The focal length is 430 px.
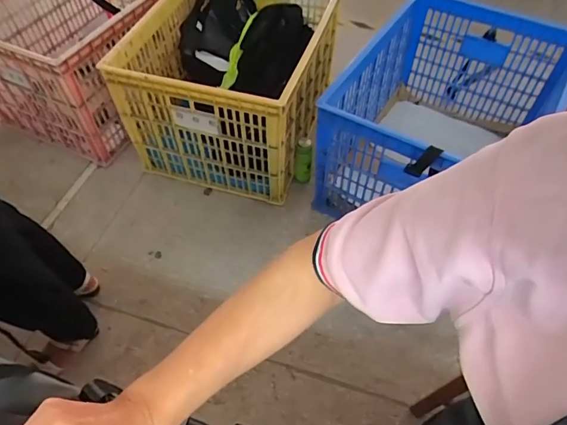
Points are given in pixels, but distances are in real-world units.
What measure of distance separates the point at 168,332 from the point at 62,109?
1.073 m

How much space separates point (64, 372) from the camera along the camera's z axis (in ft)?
4.346

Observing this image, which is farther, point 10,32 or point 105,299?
point 10,32

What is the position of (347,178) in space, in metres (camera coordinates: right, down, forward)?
(0.215, -0.113, 1.448)

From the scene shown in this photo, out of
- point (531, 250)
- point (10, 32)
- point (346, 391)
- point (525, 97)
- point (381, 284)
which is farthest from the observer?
point (10, 32)

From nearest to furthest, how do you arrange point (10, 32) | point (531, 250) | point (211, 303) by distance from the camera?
point (531, 250) → point (211, 303) → point (10, 32)

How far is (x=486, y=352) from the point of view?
294 mm

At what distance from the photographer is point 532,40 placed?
152.3 cm

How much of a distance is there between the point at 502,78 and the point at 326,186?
2.681 feet

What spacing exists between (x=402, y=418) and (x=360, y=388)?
14.4 cm

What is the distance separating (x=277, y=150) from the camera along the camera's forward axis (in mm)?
1483

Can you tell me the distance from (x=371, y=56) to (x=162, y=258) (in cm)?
102.3

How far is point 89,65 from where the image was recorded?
1771 millimetres

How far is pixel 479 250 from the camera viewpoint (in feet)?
0.768

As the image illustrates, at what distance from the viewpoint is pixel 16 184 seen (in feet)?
6.572

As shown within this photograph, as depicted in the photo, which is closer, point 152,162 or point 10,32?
point 152,162

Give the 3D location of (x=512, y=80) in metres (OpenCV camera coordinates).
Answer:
(0.885, -0.512, 1.670)

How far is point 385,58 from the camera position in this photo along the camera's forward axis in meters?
1.539

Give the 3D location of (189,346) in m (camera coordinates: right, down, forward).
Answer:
(-0.074, 0.106, 0.342)

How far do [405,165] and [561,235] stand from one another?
1098mm

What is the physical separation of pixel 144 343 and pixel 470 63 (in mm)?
1588

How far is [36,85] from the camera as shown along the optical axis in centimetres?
179.7

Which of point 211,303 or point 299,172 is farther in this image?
point 299,172
